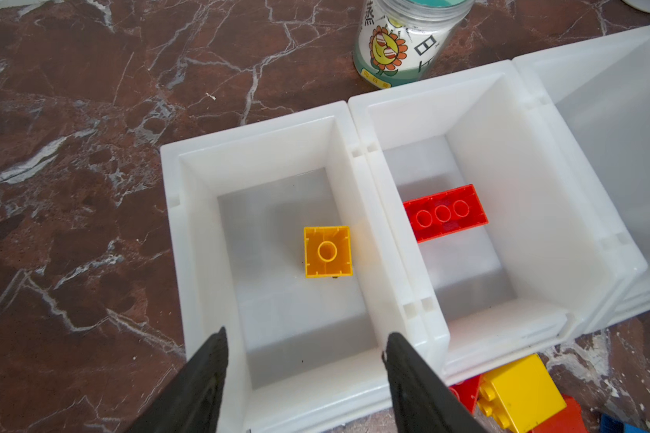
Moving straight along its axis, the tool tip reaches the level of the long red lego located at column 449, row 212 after 11.8 cm.
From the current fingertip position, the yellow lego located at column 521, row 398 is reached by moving 14.0 cm to the right, 9.7 cm down and 3.4 cm forward.
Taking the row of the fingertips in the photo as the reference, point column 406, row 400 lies below it.
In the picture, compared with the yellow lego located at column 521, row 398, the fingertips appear higher.
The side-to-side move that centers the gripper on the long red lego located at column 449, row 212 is 11.3 cm to the right.
